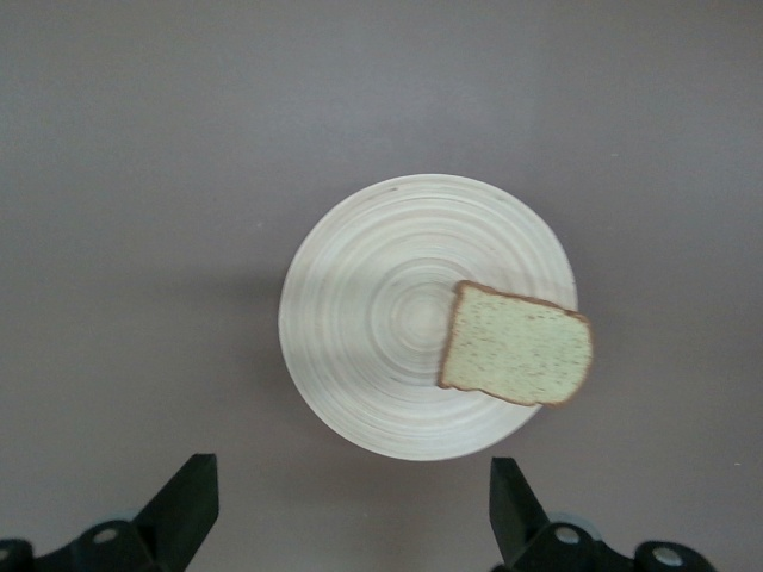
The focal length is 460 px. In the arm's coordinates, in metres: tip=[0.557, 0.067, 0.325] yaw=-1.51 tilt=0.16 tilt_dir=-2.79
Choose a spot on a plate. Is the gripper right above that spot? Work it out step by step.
Plate: pixel (372, 277)
Where the gripper would land: (360, 279)
Offset right in the picture ≈ 0.011 m
Offset up in the picture ≈ 0.001 m
Picture right, in the arm's axes = (cos(yaw), sin(yaw)) = (cos(-1.51), sin(-1.51)) = (0.061, -0.998)
Picture up, in the arm's axes = (-sin(yaw), cos(yaw)) = (0.998, 0.061)
Move = offset right * picture right + offset up * picture up = 0.011 * (0.061, -0.998) + 0.001 * (0.998, 0.061) = (0.002, -0.011) m
New position = tip + move = (0.557, 0.067) + (0.002, -0.011) = (0.559, 0.056) m
Distance to move = sqrt(0.002^2 + (-0.011)^2) = 0.011 m
Lined up (within 0.02 m)? 0.011 < 0.02, so yes
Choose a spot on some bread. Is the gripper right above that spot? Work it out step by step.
Bread: pixel (520, 350)
Where the gripper would land: (360, 279)
Offset right in the picture ≈ 0.158 m
Offset up in the picture ≈ -0.072 m
Picture right, in the arm's axes = (cos(yaw), sin(yaw)) = (cos(-1.51), sin(-1.51)) = (0.061, -0.998)
Picture up, in the arm's axes = (-sin(yaw), cos(yaw)) = (0.998, 0.061)
Move = offset right * picture right + offset up * picture up = 0.158 * (0.061, -0.998) + (-0.072) * (0.998, 0.061) = (-0.062, -0.162) m
New position = tip + move = (0.557, 0.067) + (-0.062, -0.162) = (0.495, -0.095) m
Distance to move = sqrt((-0.062)^2 + (-0.162)^2) = 0.173 m
Lined up (within 0.02 m)? 0.173 >= 0.02, so no
